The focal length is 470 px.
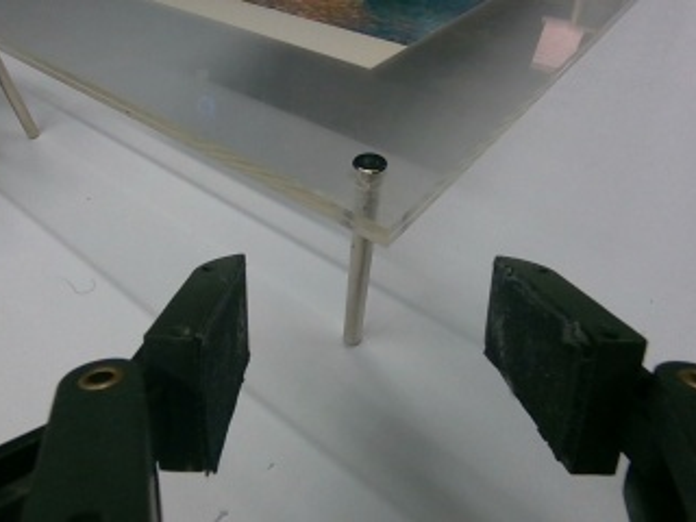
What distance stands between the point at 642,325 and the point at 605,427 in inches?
3.82

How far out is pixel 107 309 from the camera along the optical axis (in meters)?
0.173

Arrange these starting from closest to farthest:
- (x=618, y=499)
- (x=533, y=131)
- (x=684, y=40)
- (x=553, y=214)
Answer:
1. (x=618, y=499)
2. (x=553, y=214)
3. (x=533, y=131)
4. (x=684, y=40)

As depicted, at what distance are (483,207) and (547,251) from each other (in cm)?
3.0

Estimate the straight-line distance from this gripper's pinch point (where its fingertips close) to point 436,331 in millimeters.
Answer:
54

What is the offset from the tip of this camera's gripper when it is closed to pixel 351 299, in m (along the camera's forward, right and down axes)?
(0.029, -0.003, 0.003)

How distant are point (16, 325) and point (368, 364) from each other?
134 mm

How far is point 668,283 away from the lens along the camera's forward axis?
0.533 feet

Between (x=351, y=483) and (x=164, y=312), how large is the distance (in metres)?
0.084

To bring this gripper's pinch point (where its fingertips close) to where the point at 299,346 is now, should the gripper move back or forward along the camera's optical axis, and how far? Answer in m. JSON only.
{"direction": "forward", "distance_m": 0.046}

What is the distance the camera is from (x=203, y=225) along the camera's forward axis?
0.196 metres

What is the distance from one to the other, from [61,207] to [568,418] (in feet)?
0.719

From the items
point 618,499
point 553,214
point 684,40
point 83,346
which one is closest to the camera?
point 618,499

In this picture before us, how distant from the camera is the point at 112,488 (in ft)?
0.156

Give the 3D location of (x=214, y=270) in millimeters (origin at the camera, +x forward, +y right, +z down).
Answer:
(88, -25, 2)

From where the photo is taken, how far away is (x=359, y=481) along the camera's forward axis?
13.1 cm

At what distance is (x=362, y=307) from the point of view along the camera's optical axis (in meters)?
0.145

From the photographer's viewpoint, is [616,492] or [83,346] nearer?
[616,492]

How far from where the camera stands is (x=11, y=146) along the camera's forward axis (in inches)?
9.54

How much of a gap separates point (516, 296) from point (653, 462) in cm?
3.4

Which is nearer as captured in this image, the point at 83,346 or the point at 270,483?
the point at 270,483

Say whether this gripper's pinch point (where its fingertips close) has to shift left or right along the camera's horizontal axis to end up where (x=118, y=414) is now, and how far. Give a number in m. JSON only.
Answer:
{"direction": "left", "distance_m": 0.033}

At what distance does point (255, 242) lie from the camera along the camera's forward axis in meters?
0.188

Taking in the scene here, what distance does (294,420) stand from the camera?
143mm

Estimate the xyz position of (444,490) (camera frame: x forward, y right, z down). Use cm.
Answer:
(12.8, 2.6, 6.2)

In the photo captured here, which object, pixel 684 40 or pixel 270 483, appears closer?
pixel 270 483

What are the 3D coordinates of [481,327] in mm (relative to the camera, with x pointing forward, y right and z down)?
(158, 44, 22)
